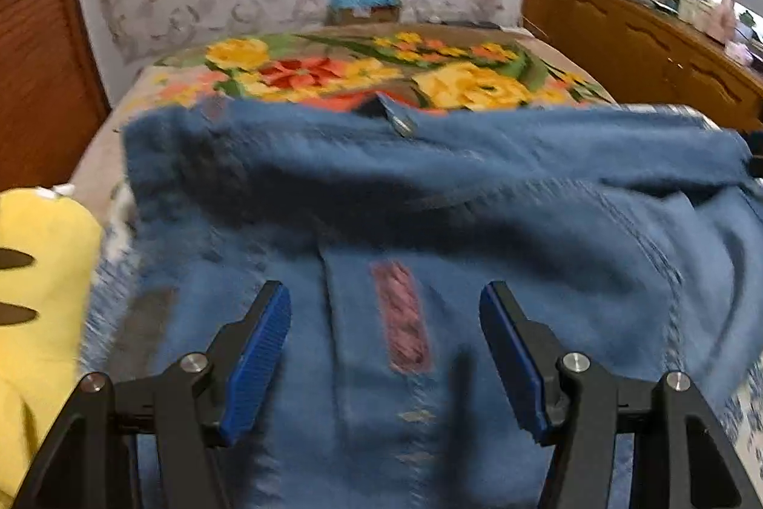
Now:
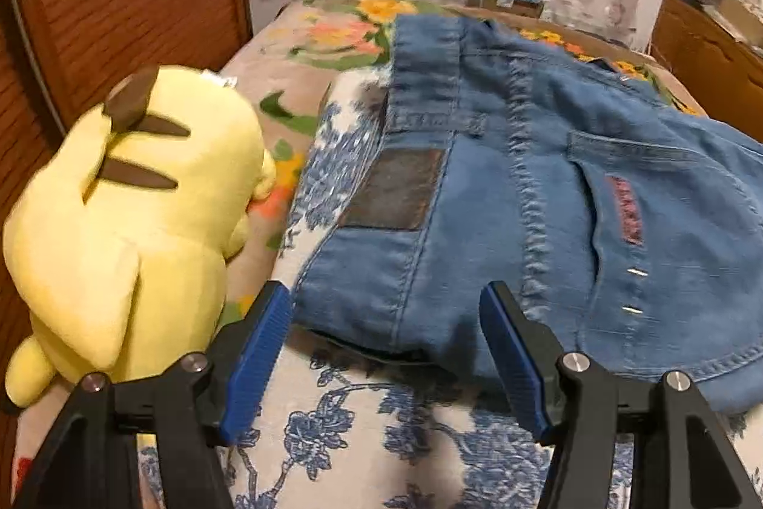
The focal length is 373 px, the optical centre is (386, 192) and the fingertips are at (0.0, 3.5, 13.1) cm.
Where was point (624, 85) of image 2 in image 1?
[394, 131]
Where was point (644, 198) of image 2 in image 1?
[437, 288]
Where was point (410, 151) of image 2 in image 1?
[153, 292]
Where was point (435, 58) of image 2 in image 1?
[158, 179]
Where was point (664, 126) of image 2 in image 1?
[474, 160]
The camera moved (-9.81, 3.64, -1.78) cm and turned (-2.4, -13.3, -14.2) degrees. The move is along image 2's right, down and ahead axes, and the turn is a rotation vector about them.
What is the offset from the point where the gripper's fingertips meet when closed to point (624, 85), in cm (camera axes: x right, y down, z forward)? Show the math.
In image 1: (394, 131)
Lens distortion: too large to triangulate
Estimated depth ≈ 21.3 cm
Right of the camera ≈ 16.6 cm
Down from the camera ≈ -7.5 cm
From the fingertips = (right, down, depth) - fingertips = (16.6, -7.5, 21.3) - (0.0, 3.5, 13.1) = (16.6, -11.0, 8.2) cm
Is that point where the fingertips would close? no
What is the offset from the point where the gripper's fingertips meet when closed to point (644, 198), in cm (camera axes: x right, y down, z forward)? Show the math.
In image 1: (437, 288)
Lens distortion: too large to triangulate
Estimated depth ≈ 17.8 cm
Right of the camera ≈ 14.9 cm
Down from the camera ≈ 0.3 cm
From the fingertips = (right, down, depth) - fingertips = (14.9, 0.3, 17.8) - (0.0, 3.5, 13.1) = (14.9, -3.2, 4.7) cm
Is that point where the fingertips would close? no
